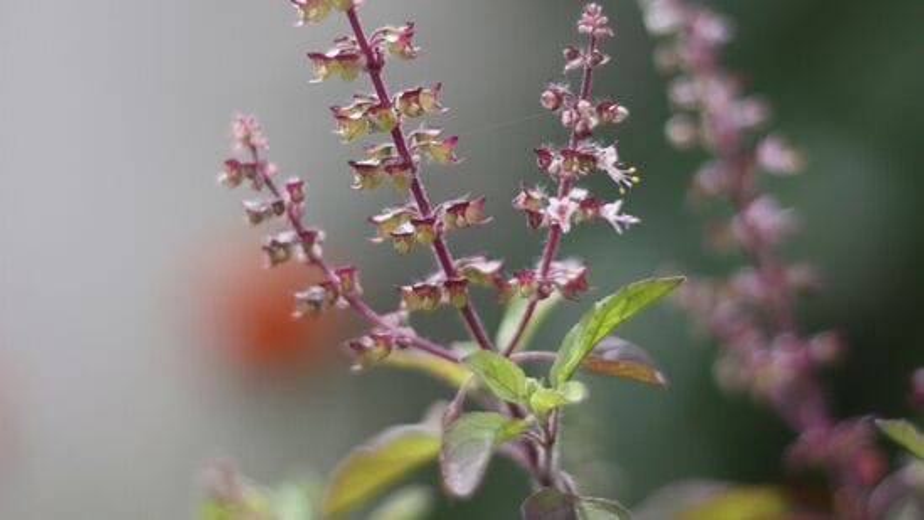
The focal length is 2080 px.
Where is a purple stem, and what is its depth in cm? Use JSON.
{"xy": [554, 228], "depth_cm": 33.3}
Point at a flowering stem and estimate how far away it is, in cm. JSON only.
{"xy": [414, 182], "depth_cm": 33.2}
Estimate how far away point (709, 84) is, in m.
0.432
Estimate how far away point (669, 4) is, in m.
0.425
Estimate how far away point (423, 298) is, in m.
0.330
